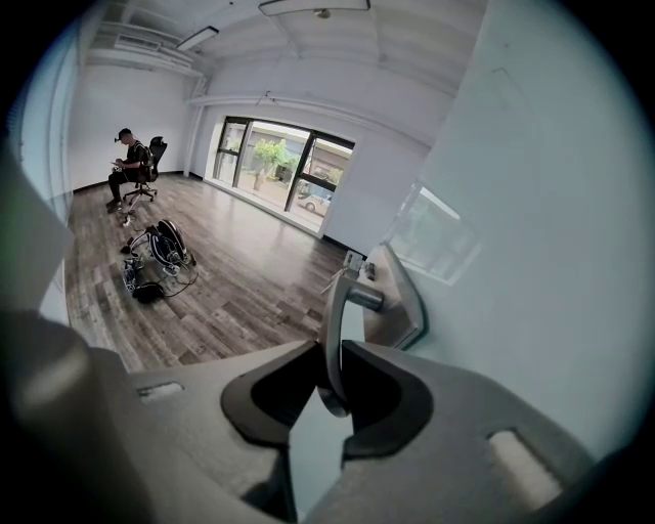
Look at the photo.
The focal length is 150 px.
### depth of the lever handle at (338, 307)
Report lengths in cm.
The lever handle at (338, 307) sits about 12.0 centimetres away.

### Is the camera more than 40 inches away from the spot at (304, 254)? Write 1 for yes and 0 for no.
1

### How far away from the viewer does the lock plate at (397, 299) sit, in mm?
Close to 129 millimetres.

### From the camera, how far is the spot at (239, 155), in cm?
Somewhere near 285.5 centimetres.

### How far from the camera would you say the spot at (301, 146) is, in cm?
Somewhere near 255.4 centimetres.

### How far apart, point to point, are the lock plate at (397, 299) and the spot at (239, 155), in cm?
Around 424.8 centimetres.

